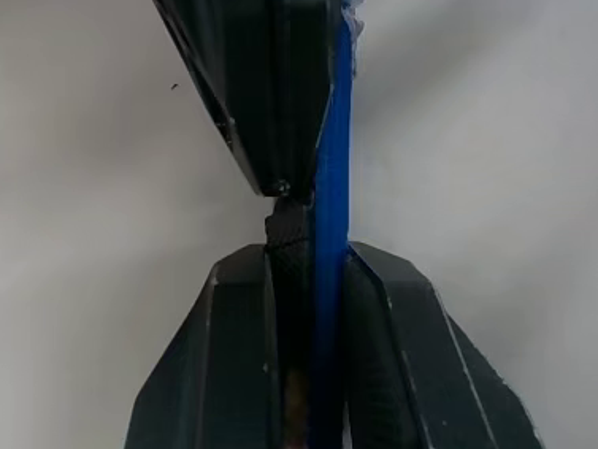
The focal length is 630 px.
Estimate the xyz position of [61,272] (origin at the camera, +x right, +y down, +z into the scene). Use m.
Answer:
(-0.045, 0.009, 0.115)

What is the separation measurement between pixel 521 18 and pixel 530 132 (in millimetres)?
25

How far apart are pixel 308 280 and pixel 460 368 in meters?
0.03

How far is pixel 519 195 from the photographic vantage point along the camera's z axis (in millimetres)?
111

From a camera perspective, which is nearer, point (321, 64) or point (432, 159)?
point (321, 64)

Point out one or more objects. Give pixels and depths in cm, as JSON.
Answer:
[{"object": "blue cutter", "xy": [332, 145], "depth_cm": 9.5}]

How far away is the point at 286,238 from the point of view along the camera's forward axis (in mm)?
92

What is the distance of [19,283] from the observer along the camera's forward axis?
11.7 centimetres

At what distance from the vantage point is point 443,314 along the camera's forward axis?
7.4 centimetres

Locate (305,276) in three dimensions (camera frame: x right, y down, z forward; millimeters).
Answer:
(1, 7, 89)

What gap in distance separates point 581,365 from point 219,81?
72 mm

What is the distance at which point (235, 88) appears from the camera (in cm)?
7.9

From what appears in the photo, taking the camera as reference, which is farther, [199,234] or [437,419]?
[199,234]

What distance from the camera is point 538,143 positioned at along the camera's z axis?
113mm

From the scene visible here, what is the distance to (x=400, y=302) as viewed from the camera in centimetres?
7.5

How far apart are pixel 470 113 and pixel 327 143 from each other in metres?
0.04

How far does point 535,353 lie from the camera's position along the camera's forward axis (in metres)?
0.10

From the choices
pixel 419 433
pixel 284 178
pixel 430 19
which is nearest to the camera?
pixel 419 433
